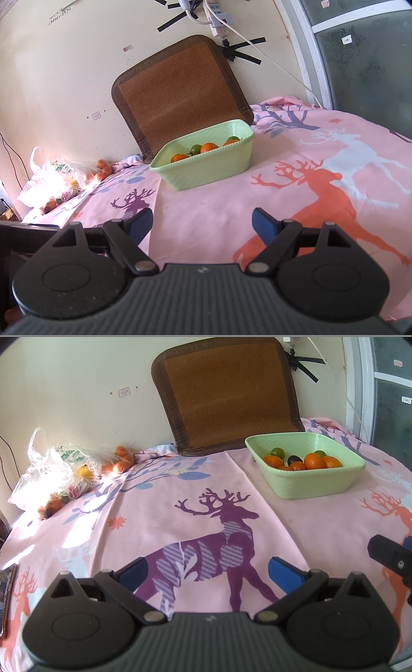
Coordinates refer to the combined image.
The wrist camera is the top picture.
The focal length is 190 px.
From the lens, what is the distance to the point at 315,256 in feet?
0.185

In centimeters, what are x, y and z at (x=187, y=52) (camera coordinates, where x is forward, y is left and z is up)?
(51.5, 4.2, 34.5)

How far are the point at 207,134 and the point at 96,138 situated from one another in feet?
1.445

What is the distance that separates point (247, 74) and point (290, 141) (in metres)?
0.349

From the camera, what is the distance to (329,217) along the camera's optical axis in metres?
0.149

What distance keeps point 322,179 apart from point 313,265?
0.589 ft

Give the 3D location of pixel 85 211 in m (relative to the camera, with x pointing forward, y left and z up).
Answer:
(0.356, 0.250, -0.100)

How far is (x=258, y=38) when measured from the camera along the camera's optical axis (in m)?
0.518

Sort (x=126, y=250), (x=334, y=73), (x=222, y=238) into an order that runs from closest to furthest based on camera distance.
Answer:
(x=126, y=250) < (x=222, y=238) < (x=334, y=73)

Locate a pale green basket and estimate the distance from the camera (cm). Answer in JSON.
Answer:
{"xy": [206, 172], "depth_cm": 27.5}

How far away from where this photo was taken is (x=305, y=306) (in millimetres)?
36

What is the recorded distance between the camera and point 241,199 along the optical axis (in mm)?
227

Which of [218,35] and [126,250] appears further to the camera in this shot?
[218,35]

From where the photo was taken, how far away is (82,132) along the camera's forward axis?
60.0 centimetres

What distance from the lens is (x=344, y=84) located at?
0.400 meters

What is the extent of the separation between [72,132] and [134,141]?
25.9cm

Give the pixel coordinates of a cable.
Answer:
(270, 59)

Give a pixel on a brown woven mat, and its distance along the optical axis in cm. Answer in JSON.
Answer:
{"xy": [177, 95], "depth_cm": 56.2}

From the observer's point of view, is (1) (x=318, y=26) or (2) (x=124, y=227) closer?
(2) (x=124, y=227)

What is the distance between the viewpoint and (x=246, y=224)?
0.615 ft
